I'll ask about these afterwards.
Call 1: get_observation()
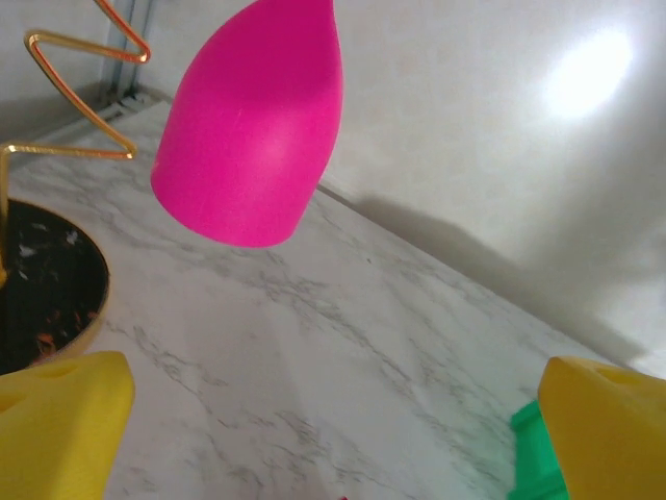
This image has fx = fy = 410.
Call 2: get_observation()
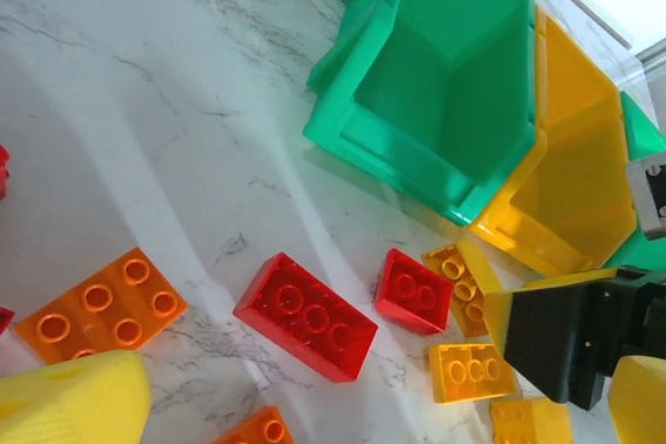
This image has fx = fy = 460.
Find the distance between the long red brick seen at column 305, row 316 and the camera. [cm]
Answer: about 21.2cm
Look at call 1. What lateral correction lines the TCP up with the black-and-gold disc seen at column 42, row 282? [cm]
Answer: left by 19.1cm
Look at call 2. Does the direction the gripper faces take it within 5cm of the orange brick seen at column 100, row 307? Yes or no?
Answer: no
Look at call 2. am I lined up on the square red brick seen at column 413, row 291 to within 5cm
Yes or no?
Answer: no
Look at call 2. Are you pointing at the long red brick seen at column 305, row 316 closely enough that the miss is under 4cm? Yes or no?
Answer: no
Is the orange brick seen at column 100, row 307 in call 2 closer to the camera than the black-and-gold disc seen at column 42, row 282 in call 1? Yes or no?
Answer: yes
